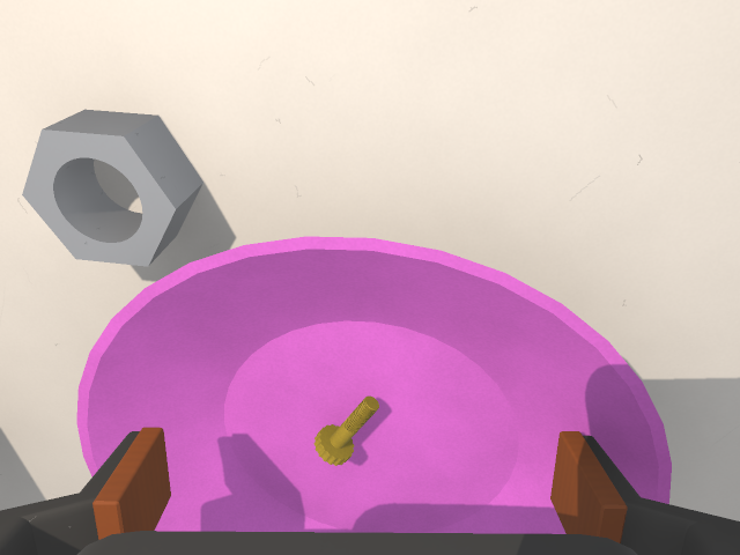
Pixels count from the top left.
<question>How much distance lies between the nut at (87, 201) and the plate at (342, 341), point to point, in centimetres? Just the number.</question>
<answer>7.5</answer>
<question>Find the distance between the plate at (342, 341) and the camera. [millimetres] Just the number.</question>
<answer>157</answer>
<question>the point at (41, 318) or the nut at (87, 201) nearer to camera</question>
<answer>nut at (87, 201)</answer>
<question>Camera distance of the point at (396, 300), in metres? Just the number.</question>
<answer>0.141</answer>
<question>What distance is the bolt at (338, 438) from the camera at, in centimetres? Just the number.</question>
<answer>16.6</answer>
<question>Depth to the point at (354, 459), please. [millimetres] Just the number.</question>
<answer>181</answer>
